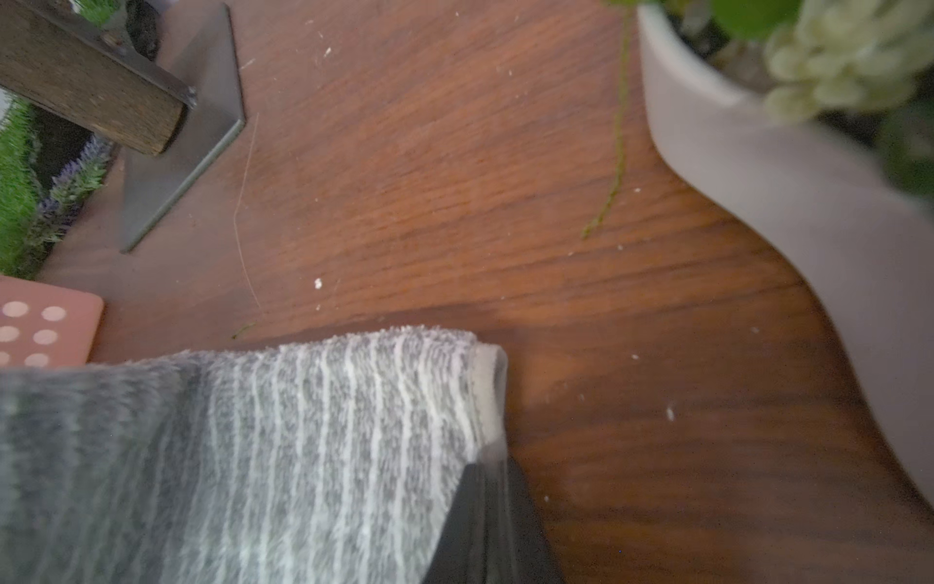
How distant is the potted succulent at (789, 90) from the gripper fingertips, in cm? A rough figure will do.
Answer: My estimate: 10 cm.
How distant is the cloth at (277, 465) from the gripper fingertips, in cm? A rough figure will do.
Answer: My estimate: 7 cm.
